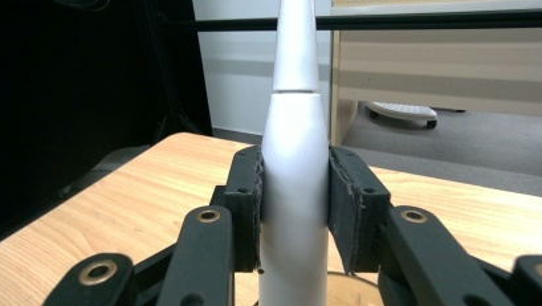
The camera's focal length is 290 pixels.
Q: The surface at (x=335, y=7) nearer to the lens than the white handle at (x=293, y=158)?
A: No.
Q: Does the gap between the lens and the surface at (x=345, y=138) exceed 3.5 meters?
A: No.
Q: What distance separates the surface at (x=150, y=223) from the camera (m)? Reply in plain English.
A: Its depth is about 0.316 meters.
